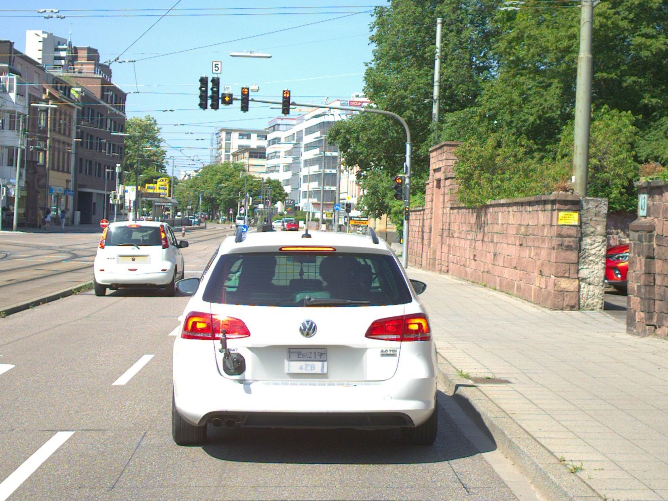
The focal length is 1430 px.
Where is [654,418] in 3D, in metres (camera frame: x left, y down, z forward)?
(-2.34, 1.21, 10.48)

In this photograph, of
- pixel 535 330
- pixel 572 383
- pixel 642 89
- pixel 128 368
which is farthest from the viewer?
pixel 642 89

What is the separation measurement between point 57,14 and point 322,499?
912 inches

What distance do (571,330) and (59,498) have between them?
13100mm

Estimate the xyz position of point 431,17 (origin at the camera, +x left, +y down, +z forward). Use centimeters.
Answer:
(-412, -982, 6067)

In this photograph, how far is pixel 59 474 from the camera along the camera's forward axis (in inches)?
335

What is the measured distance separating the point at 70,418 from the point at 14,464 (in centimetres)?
207

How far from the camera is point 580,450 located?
900 cm

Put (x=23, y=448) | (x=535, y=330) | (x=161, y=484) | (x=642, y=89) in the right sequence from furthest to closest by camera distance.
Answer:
(x=642, y=89)
(x=535, y=330)
(x=23, y=448)
(x=161, y=484)

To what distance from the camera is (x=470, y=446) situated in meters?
9.87

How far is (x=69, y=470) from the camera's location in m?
8.71

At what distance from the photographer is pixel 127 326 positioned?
20.6 m

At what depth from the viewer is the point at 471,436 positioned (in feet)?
33.8

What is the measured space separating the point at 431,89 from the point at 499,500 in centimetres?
5059

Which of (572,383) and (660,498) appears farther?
(572,383)

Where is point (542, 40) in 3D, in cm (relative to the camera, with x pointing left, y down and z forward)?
(-694, -693, 4756)

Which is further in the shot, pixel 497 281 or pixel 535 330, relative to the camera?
pixel 497 281

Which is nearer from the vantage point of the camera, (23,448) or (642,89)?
(23,448)

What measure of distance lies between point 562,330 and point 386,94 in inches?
1550

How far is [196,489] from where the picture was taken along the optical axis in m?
8.19

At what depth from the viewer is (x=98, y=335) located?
1883cm

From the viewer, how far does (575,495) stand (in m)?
7.50

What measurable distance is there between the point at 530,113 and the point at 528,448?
38.8 m
